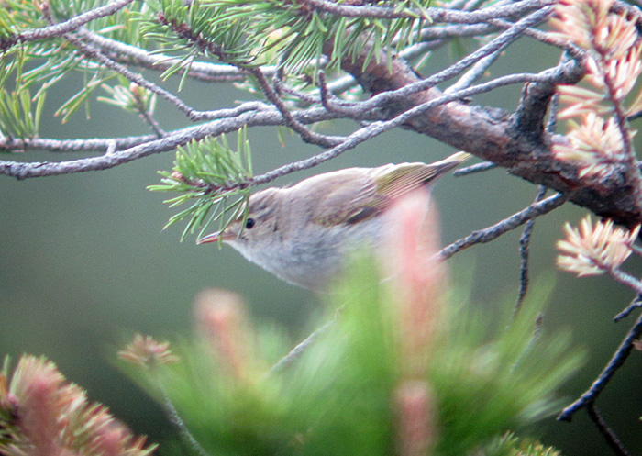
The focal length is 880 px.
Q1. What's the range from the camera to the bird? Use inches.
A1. 13.2 in

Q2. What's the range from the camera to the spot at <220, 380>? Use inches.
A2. 6.1 in

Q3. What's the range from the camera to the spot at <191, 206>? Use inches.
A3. 7.8 in

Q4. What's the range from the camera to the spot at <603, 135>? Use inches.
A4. 6.5 in

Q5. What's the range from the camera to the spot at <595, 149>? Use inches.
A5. 6.4 in

